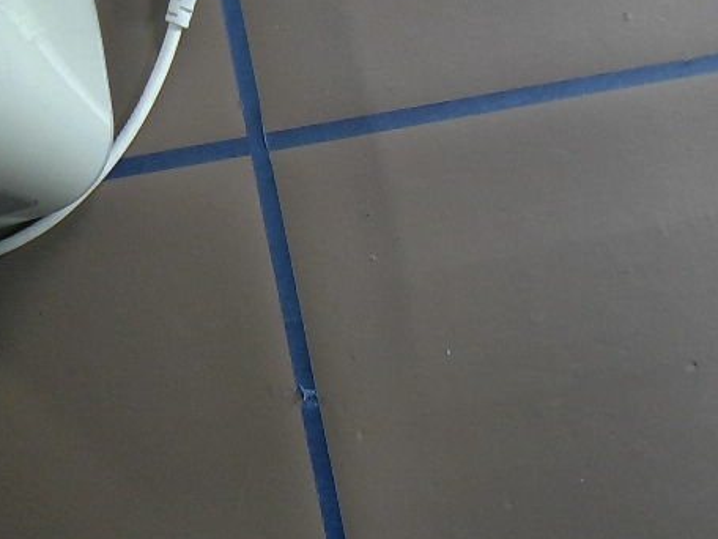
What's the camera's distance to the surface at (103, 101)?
35.7 centimeters

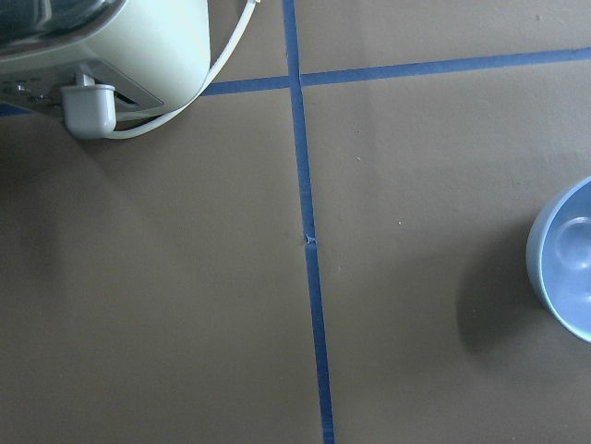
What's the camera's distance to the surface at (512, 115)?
35.6 centimeters

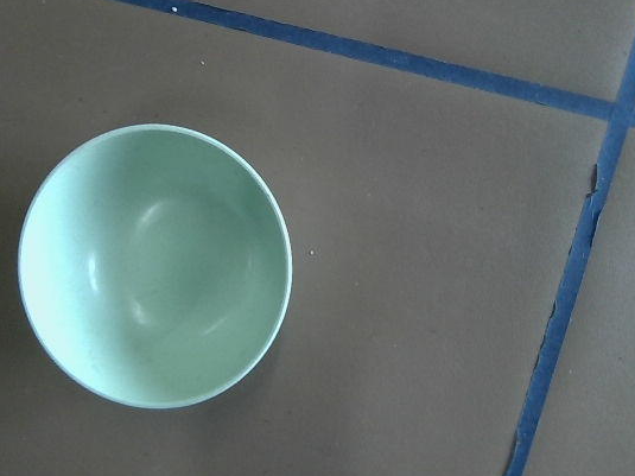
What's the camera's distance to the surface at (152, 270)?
30.1 centimeters

